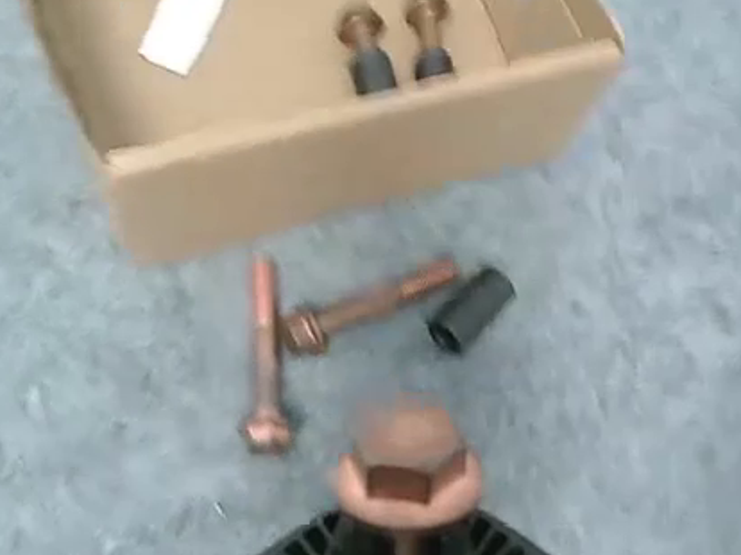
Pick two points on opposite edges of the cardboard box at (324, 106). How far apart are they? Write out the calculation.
True size: about 20.1 cm
Endpoints: (72, 106), (587, 106)
Size in pixels = 587 - 72 = 515 px
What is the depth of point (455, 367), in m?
0.320
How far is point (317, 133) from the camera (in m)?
0.263
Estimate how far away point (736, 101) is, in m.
0.395
